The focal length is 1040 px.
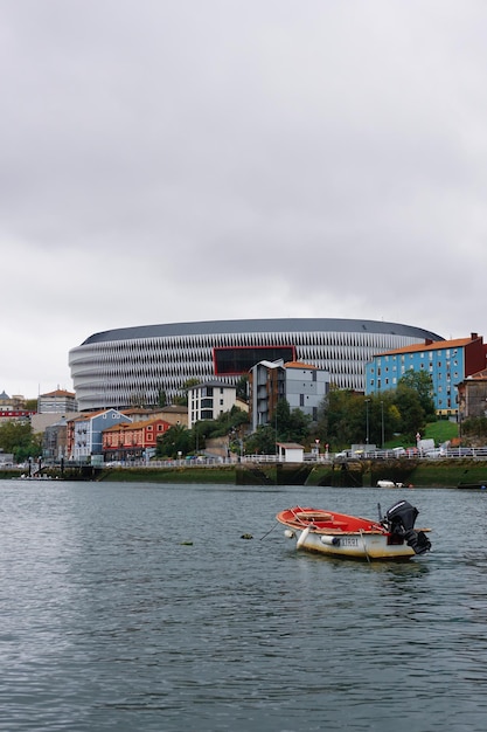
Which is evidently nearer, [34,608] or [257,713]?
[257,713]

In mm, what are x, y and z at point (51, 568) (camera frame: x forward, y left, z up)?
(43219, 7950, -8410)

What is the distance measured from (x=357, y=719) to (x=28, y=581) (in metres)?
21.8

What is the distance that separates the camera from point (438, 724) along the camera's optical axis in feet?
64.3

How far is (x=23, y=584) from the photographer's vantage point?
3828 cm

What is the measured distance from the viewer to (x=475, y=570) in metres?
41.8

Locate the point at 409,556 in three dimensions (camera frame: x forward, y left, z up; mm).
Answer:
(44688, -7117, -8145)

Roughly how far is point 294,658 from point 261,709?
4407 millimetres

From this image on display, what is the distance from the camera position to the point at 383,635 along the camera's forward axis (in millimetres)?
27719

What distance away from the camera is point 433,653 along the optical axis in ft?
83.2

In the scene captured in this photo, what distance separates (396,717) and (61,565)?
26910mm

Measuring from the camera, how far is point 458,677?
22.9 meters

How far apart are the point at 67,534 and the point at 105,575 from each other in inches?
879

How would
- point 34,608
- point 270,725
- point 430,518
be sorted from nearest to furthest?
1. point 270,725
2. point 34,608
3. point 430,518

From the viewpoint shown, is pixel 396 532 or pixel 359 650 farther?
pixel 396 532

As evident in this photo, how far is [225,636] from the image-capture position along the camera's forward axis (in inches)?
1083

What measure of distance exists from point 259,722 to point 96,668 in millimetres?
5680

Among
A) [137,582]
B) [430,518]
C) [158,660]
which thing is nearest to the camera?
[158,660]

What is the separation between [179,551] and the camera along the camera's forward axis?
50375 mm

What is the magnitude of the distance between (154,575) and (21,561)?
342 inches

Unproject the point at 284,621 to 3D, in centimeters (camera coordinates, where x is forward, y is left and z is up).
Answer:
(2995, -118, -734)

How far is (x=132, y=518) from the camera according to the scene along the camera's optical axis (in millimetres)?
77500

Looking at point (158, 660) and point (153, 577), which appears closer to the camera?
point (158, 660)
